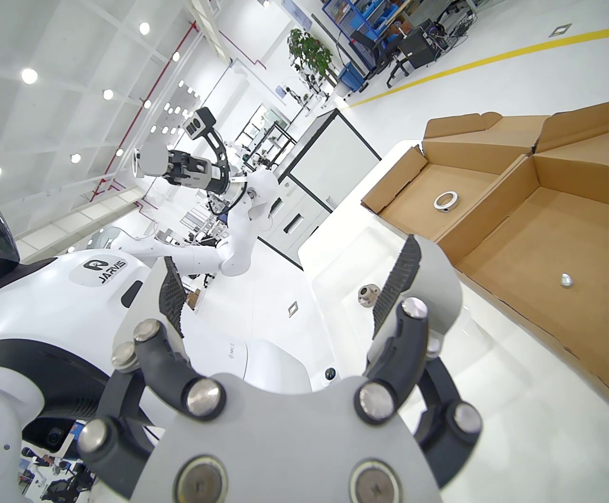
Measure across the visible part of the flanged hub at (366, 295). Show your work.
Real size ≈ 5.3 cm
Endpoints: (363, 306), (371, 284)
Apparent size = sqrt((371 - 363)^2 + (306 - 284)^2) = 23 px
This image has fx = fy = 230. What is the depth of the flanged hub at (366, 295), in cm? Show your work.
Depth = focal length * real size / apparent size = 230 * 5.3 / 23 = 53.0 cm
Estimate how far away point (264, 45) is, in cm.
495.2
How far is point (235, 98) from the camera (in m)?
5.428
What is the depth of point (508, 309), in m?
0.264
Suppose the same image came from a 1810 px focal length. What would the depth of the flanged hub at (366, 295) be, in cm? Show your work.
Depth = focal length * real size / apparent size = 1810 * 5.3 / 23 = 417.1 cm
